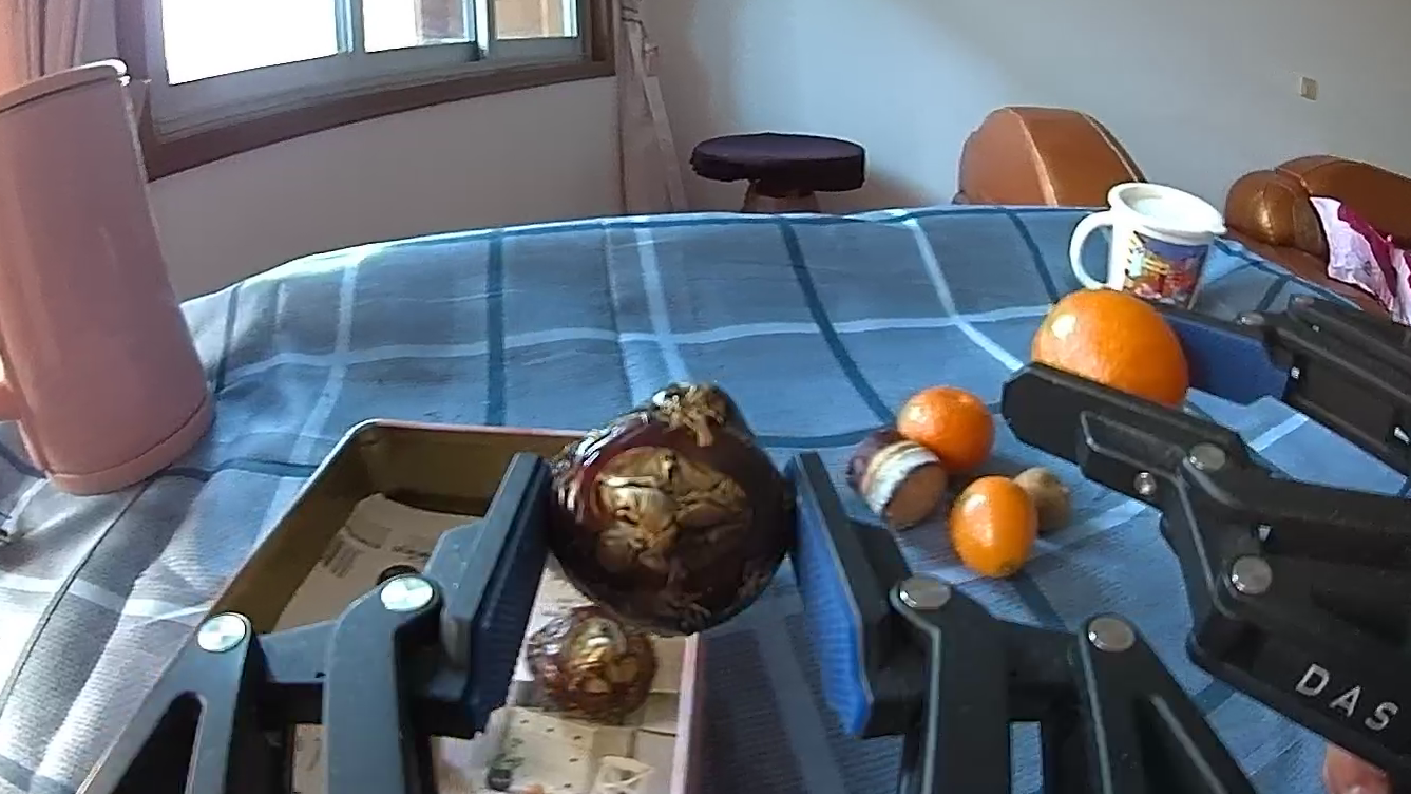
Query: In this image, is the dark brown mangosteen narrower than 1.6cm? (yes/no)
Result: No.
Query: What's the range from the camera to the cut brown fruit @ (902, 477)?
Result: 23.6cm.
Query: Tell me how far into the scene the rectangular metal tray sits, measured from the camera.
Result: 25.1cm.
